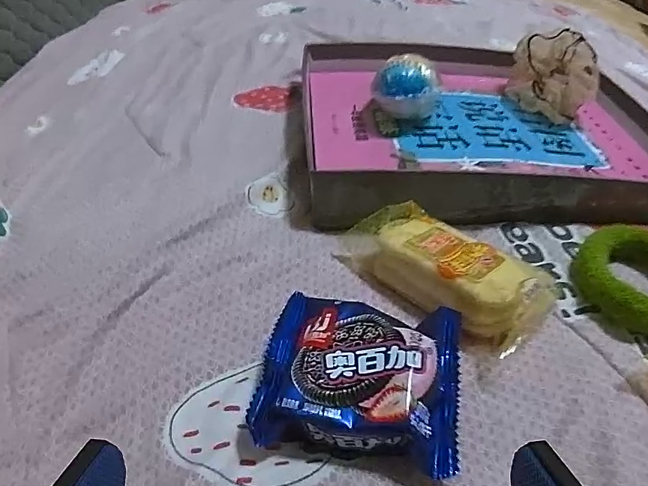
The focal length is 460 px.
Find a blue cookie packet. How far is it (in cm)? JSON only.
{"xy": [352, 383], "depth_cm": 15.6}
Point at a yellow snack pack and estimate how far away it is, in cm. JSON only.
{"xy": [402, 247], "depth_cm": 20.7}
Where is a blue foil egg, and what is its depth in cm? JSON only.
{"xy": [406, 88], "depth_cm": 29.8}
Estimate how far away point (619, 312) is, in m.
0.188
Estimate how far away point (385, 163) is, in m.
0.292
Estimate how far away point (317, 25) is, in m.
0.490
